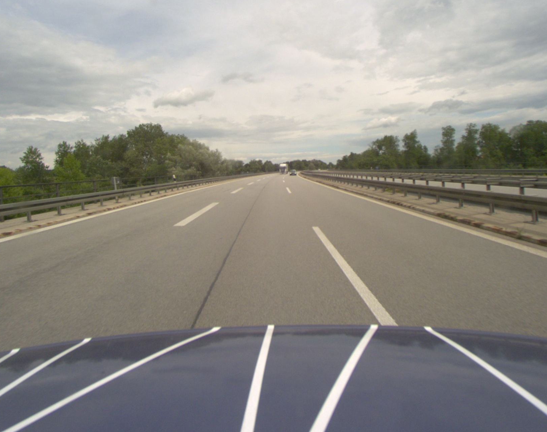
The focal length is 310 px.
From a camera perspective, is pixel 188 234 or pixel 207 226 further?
pixel 207 226

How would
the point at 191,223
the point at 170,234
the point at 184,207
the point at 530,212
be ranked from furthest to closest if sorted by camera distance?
the point at 184,207 → the point at 191,223 → the point at 170,234 → the point at 530,212

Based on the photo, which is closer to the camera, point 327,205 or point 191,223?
point 191,223

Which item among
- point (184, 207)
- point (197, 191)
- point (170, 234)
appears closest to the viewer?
point (170, 234)

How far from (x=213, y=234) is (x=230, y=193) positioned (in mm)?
13106

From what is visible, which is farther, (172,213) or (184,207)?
(184,207)

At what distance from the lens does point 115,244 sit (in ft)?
23.5

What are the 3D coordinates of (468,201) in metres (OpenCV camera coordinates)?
(5.41, -0.42, 8.52)

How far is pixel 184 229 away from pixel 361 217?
5.69 meters

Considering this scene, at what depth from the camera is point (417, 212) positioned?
34.4ft

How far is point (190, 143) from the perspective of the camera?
199 feet

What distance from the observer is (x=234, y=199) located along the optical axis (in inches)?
674

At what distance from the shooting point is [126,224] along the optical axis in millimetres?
9613

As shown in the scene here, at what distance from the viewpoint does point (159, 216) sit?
11261mm

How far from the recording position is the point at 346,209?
12.2m

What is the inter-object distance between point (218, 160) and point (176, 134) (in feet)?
72.5

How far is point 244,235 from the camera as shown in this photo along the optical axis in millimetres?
7920

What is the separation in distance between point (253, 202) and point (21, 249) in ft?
32.6

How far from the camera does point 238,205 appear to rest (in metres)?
14.2

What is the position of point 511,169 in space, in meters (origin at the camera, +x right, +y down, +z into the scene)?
(19.97, -3.95, 25.53)

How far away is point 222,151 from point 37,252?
5418 centimetres

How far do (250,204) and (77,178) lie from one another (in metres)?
41.3

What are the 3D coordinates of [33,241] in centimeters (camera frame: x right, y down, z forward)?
(-592, 60, 764)
